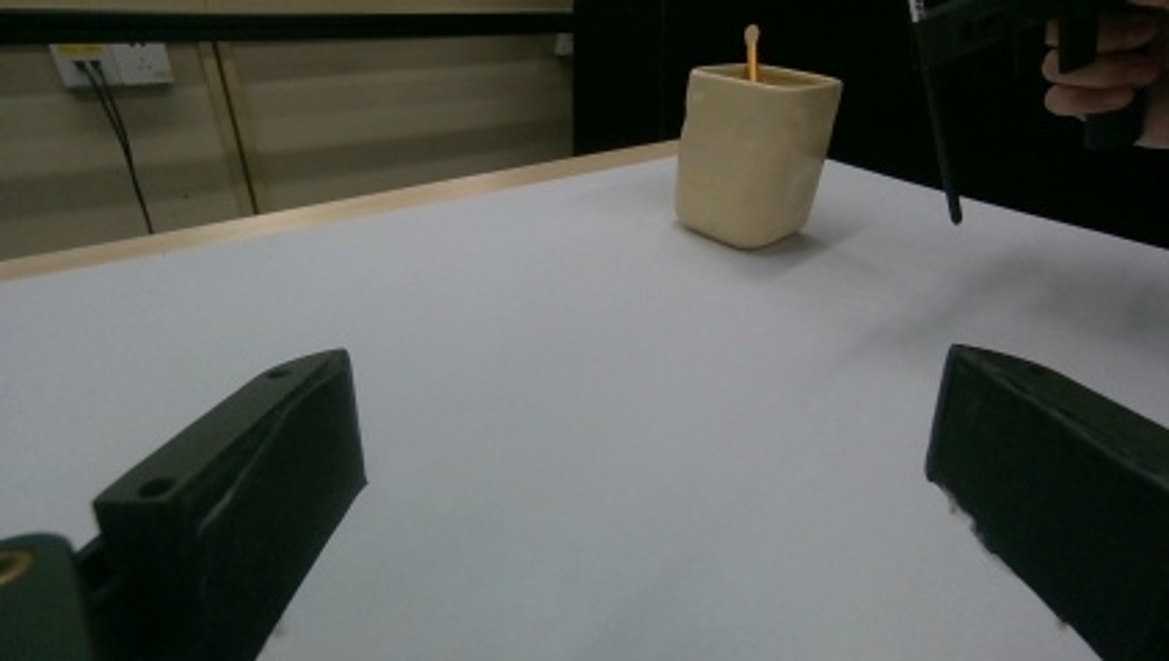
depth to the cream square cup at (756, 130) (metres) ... 0.375
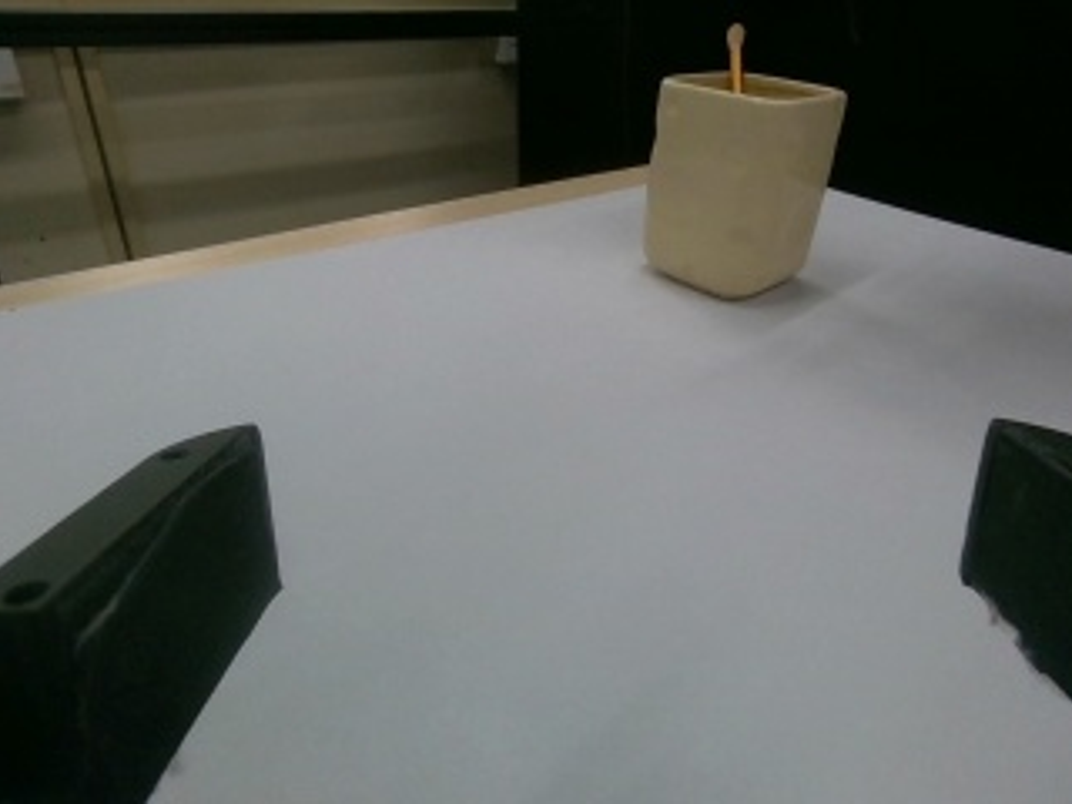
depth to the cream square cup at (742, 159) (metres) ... 0.374
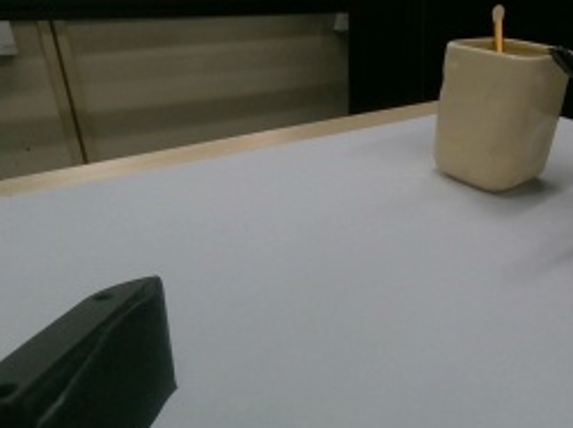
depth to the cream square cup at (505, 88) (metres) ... 0.371
